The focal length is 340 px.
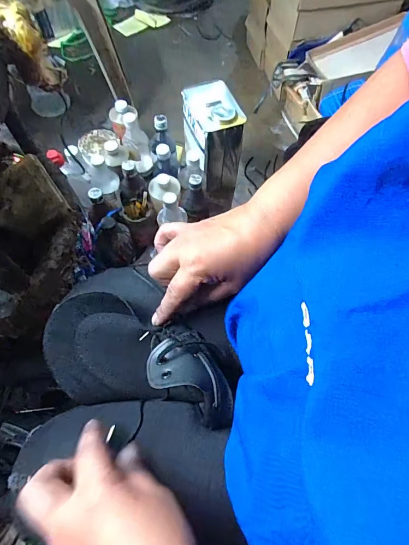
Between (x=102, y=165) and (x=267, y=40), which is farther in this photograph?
(x=267, y=40)

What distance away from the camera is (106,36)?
2.774 feet

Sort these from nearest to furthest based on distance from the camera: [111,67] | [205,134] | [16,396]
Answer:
[16,396] < [205,134] < [111,67]

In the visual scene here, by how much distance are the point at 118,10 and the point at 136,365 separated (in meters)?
1.454

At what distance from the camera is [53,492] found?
0.736 feet

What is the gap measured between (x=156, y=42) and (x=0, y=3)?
0.980m

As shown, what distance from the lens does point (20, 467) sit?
0.304 meters

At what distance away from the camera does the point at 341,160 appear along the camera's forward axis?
0.203 meters

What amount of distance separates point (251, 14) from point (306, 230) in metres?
1.221

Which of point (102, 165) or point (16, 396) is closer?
point (16, 396)

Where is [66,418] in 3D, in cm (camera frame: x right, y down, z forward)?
(-13.8, 14.7, 34.7)

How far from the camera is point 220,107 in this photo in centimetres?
76.8

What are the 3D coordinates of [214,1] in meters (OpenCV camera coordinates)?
(0.042, -1.063, 1.314)

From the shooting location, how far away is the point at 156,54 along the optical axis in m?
1.172

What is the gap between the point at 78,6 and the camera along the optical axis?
756 mm

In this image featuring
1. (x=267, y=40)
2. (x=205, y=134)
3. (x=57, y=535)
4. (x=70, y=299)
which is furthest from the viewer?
(x=267, y=40)

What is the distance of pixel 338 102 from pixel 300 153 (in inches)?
23.63

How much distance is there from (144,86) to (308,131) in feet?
2.324

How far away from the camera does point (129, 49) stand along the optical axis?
3.706 feet

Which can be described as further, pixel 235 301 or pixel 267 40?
pixel 267 40

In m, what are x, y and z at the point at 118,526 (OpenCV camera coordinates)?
(-0.049, 0.147, 0.198)

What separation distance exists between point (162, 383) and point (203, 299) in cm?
8.3

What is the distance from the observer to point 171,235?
340mm
